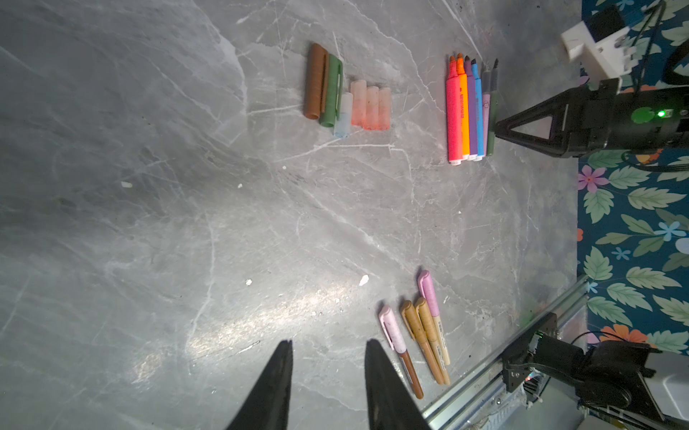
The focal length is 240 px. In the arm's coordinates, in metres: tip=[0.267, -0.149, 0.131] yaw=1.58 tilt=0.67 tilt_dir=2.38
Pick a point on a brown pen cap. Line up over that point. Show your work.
Brown pen cap: pixel (319, 58)
Spot straight below the gripper: (255, 282)
Gap right in the image ≈ 0.049 m
Gap up in the image ≈ 0.179 m
Image right, in the arm's axes = (cos(yaw), sin(yaw)) = (cos(1.58), sin(1.58)) = (-0.009, 1.000)
Image up, in the arm's axes = (-sin(yaw), cos(yaw)) = (-1.000, -0.009)
Move = gap right * image right + gap up * image up = 0.049 * (-0.009, 1.000) + 0.179 * (-1.000, -0.009) = (-0.179, 0.047) m
Goal = tip + move = (0.267, -0.149) + (-0.179, 0.047) = (0.088, -0.102) m
Length of the move = sqrt((-0.179)^2 + 0.047^2) = 0.185 m
Lined up before the move (within 0.02 m)? 0.185 >= 0.02, so no
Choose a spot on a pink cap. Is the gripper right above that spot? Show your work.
Pink cap: pixel (386, 317)
Spot straight below the gripper: (255, 282)
Gap right in the image ≈ 0.140 m
Gap up in the image ≈ -0.053 m
Image right, in the arm's axes = (cos(yaw), sin(yaw)) = (cos(1.58), sin(1.58)) = (-0.009, 1.000)
Image up, in the arm's axes = (-sin(yaw), cos(yaw)) = (-1.000, -0.009)
Move = gap right * image right + gap up * image up = 0.140 * (-0.009, 1.000) + (-0.053) * (-1.000, -0.009) = (0.052, 0.140) m
Goal = tip + move = (0.267, -0.149) + (0.052, 0.140) = (0.319, -0.009) m
Length of the move = sqrt(0.052^2 + 0.140^2) = 0.149 m
Lined up (within 0.02 m)? 0.149 >= 0.02, so no
